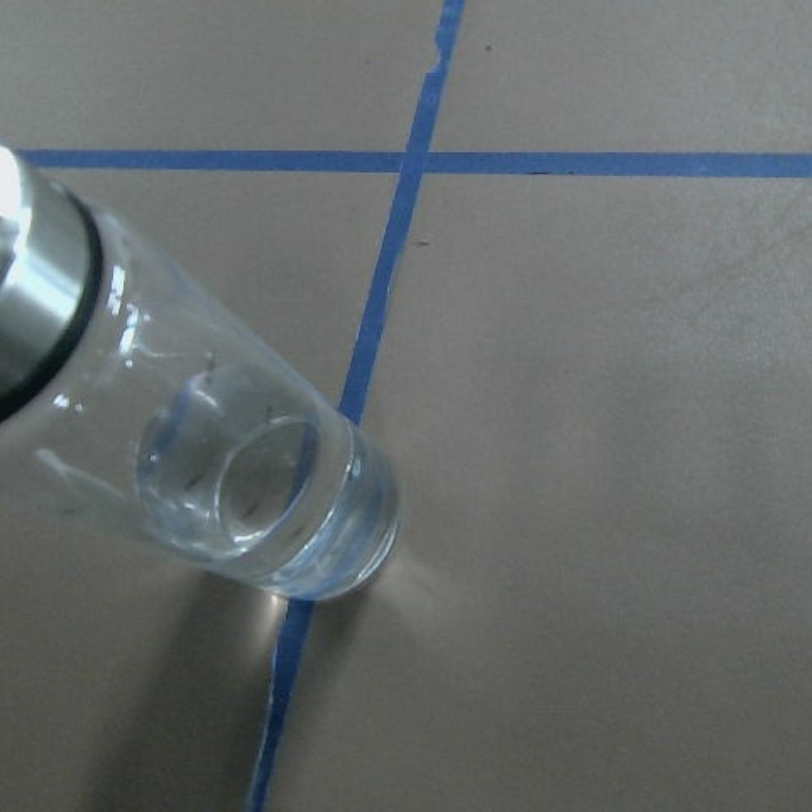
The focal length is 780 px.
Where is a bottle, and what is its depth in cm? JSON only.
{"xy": [100, 396], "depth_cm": 13.8}
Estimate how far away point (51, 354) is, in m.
0.128
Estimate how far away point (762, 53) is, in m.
0.300
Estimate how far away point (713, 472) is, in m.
0.250
